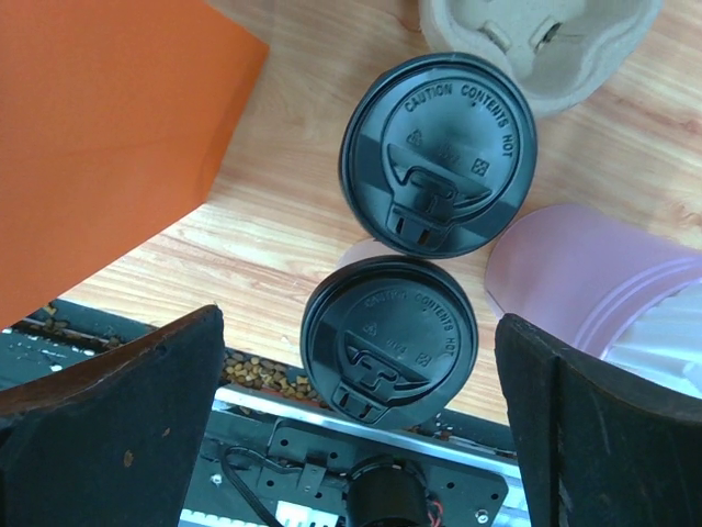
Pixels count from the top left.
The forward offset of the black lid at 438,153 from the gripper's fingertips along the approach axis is 0.083m.
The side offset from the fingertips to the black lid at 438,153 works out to 0.032m right.
